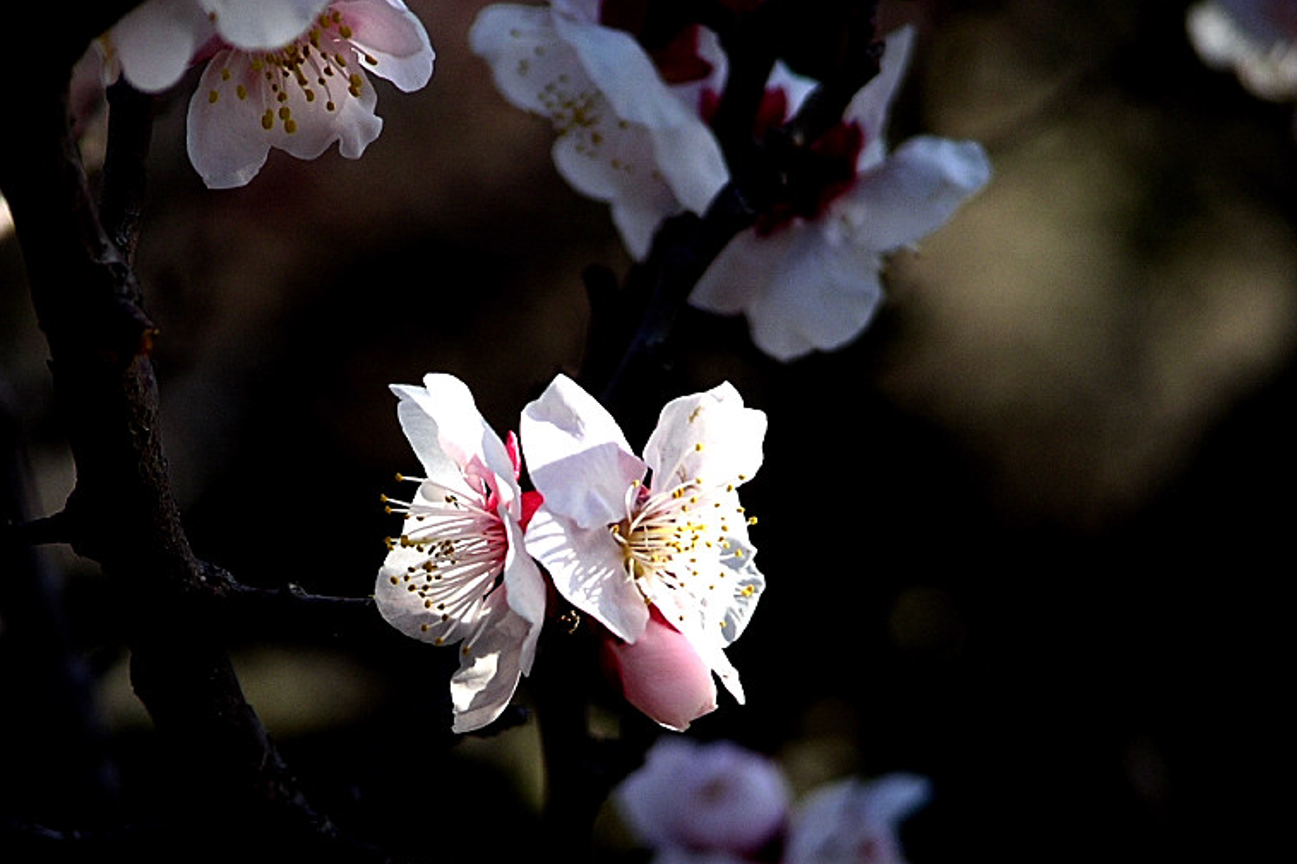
- the flower center located at (451, 549) observed depth: 0.14 meters
- the pair of blossoms located at (578, 540) z distance from camera: 0.13 meters
- sensor-to-blossom on branch located at (461, 551) distance: 0.14 meters
- pixel (237, 770) camera distance: 0.14 meters
- sensor-to-flower petal located at (578, 456) distance: 0.13 meters
